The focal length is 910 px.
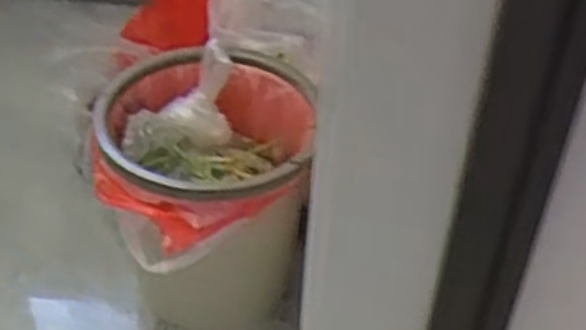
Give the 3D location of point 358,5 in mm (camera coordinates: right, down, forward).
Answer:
(47, -116, 656)

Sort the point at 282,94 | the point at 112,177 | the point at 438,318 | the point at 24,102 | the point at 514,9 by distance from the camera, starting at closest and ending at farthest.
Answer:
the point at 514,9, the point at 438,318, the point at 112,177, the point at 282,94, the point at 24,102

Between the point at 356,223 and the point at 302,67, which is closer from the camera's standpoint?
the point at 356,223

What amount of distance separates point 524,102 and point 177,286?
0.63 meters

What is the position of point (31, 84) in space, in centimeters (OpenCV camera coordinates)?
(-45.9, -14.2, 161.8)

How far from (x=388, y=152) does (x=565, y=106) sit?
0.14 meters

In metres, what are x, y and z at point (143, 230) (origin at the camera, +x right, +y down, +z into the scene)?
(-0.173, 0.076, 1.061)

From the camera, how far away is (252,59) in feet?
3.92

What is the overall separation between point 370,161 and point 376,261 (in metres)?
0.10

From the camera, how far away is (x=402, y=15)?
25.61 inches

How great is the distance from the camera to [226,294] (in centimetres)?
117.2

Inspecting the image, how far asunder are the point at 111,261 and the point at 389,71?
69.7 centimetres

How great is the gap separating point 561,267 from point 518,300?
5.6 centimetres

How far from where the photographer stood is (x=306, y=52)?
3.962 feet

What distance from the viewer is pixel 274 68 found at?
1179 mm

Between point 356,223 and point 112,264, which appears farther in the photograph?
point 112,264

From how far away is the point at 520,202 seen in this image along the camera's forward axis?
74.1cm

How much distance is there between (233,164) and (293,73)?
14.6 cm

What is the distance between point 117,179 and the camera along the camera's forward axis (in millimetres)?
1026

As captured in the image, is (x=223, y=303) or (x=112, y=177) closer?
(x=112, y=177)

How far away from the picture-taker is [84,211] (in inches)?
54.32

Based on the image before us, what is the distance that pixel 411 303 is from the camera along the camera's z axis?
817mm

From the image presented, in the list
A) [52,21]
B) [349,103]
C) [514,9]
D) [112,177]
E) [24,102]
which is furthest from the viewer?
[52,21]
